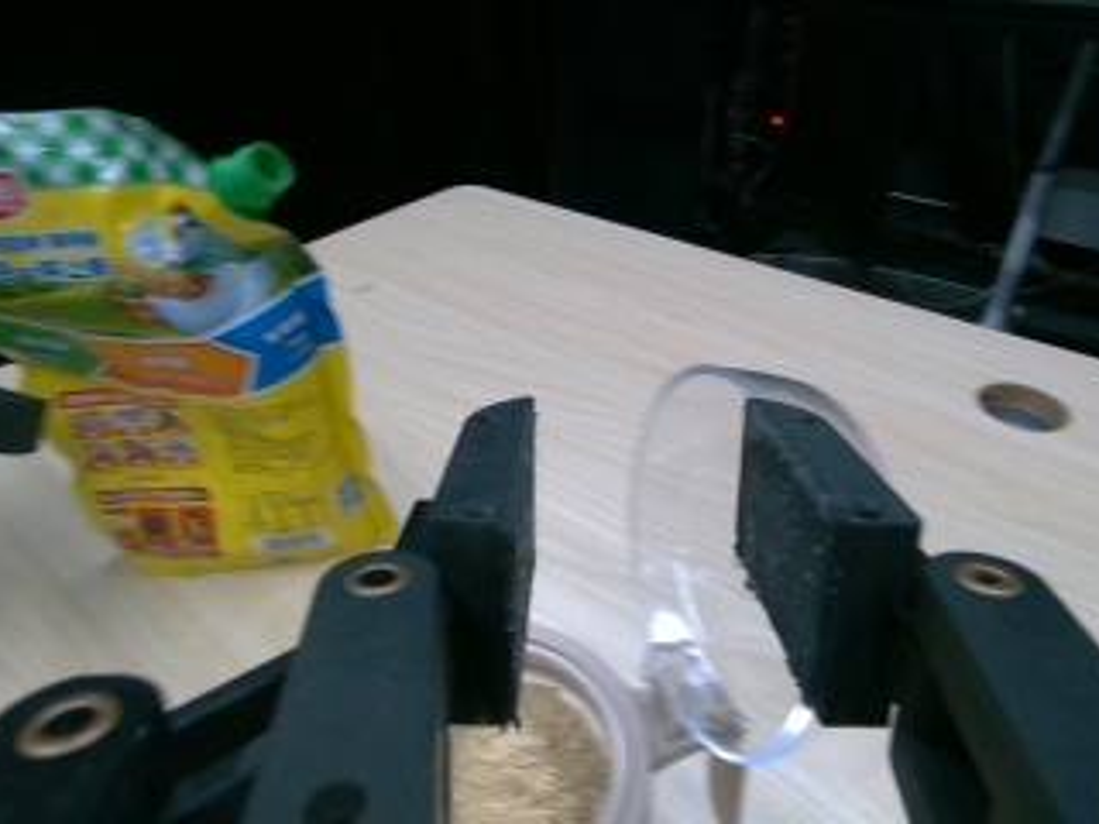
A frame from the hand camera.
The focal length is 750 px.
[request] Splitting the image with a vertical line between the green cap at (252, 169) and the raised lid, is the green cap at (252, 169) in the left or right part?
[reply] Left
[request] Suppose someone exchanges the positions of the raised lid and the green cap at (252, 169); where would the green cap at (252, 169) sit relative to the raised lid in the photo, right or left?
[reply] Right
